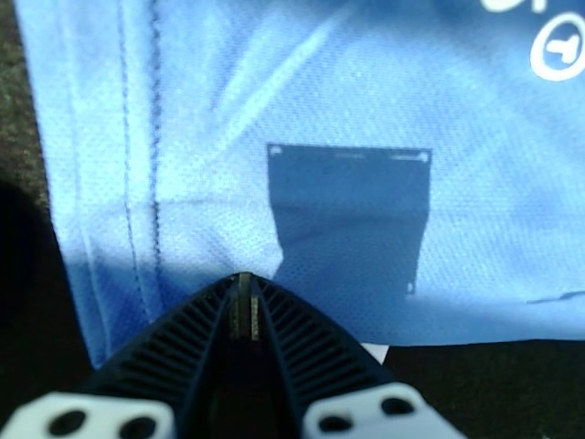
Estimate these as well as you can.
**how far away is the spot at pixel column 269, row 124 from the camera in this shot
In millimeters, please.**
114 mm

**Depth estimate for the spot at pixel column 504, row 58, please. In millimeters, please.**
119 mm

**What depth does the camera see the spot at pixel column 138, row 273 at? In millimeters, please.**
121 mm

